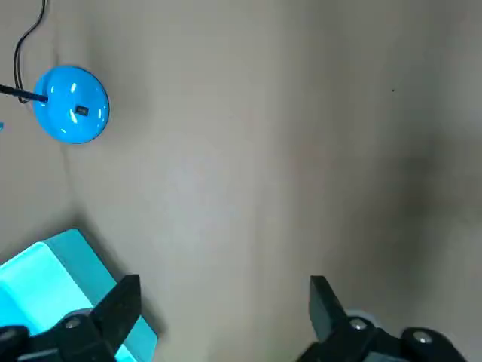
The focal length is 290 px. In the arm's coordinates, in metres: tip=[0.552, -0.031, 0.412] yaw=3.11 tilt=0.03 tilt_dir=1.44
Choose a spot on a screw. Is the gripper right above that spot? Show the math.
Screw: at (420, 335)
Spot straight below the gripper: (242, 176)
Error right in the picture ≈ 0.065 m
Error up in the picture ≈ 0.014 m, after correcting for the viewing angle (in raw pixels, the point is below the landing spot)
Picture right, in the arm's axes = (cos(yaw), sin(yaw)) = (cos(3.11), sin(3.11)) = (-1.000, 0.032)
Picture up, in the arm's axes = (-sin(yaw), cos(yaw)) = (-0.032, -1.000)
Move = error right × picture right + error up × picture up = 0.065 × (-1.000, 0.032) + 0.014 × (-0.032, -1.000) = (-0.065, -0.012) m
New position = tip + move = (0.552, -0.031) + (-0.065, -0.012) = (0.487, -0.043) m
Length of the move = √((-0.065)² + (-0.012)²) = 0.066 m
Lined up (within 0.02 m)? 0.066 ≥ 0.02, so no
